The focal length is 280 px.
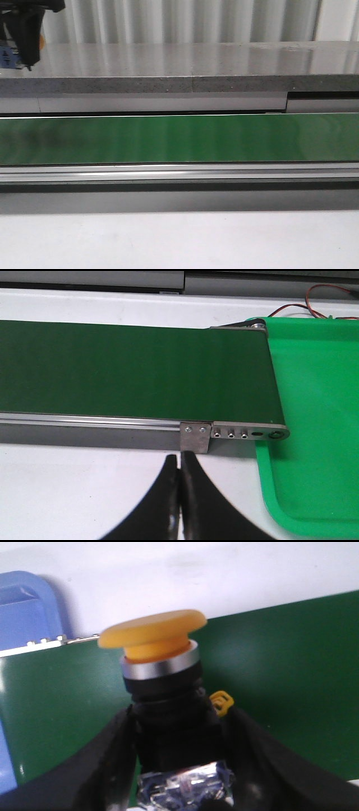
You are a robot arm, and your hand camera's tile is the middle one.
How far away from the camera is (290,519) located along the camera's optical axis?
26.9 cm

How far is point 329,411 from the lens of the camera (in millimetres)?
376

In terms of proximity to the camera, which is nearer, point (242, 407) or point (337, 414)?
point (242, 407)

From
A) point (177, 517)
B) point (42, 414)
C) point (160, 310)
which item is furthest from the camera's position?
point (160, 310)

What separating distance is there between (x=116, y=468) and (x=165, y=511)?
272 mm

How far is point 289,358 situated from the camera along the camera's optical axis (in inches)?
17.15

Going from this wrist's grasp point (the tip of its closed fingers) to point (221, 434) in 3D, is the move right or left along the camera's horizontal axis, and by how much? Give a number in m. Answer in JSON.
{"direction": "right", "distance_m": 0.043}

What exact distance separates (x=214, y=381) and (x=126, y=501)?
0.550ft

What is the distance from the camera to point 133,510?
0.240 feet

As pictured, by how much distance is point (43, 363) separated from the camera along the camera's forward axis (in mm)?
333

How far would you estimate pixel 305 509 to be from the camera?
11.83 inches

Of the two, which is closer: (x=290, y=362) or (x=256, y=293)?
(x=290, y=362)

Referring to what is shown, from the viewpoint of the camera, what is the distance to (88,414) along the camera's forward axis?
292 millimetres

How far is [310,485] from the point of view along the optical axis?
316 millimetres

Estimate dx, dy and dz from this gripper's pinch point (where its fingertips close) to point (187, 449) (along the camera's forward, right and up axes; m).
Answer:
(0.216, 0.008, -0.029)

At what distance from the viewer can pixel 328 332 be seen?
44.8cm

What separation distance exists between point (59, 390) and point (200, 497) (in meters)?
0.271

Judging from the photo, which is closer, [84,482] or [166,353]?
[84,482]

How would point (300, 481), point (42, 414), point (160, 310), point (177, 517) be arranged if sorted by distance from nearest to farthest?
point (177, 517)
point (42, 414)
point (300, 481)
point (160, 310)

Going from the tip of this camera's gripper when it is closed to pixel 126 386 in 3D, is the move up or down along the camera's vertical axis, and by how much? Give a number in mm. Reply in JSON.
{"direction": "up", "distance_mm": 46}

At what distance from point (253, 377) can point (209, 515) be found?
0.902 feet

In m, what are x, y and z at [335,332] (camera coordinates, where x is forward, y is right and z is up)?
(0.448, 0.254, 0.106)

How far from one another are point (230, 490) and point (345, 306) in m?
0.428

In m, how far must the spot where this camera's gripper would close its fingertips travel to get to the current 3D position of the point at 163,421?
0.176

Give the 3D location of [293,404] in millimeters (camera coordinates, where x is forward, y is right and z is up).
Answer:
(383, 159, -7)

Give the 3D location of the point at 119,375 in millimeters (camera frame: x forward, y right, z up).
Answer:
(324, -69, 27)

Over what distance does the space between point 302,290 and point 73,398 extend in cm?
46.2
